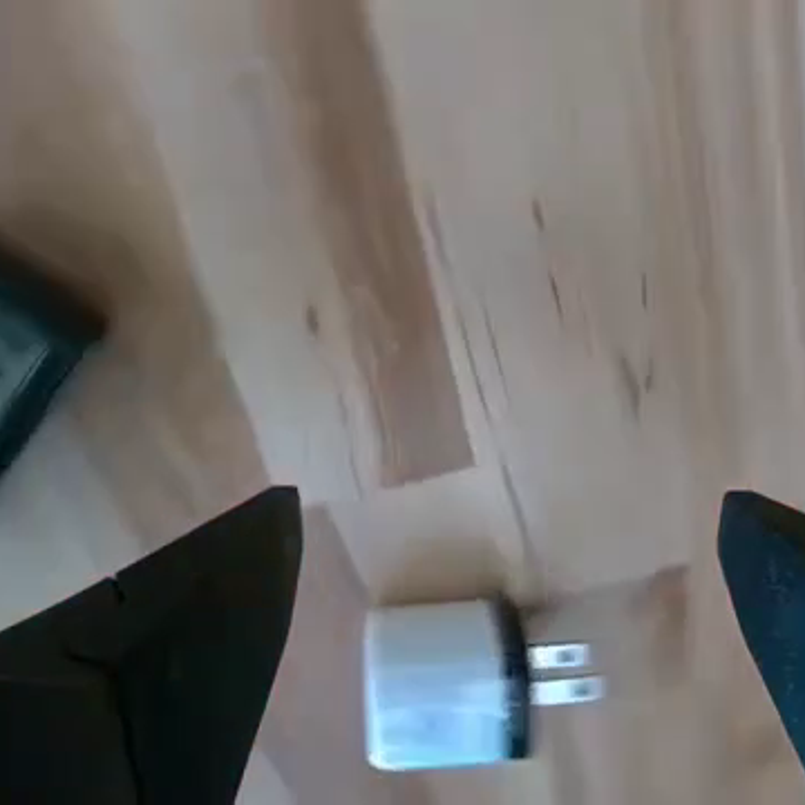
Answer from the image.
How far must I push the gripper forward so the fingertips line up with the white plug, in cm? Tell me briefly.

About 2.4 cm.

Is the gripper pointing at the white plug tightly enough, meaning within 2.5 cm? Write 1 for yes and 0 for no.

0

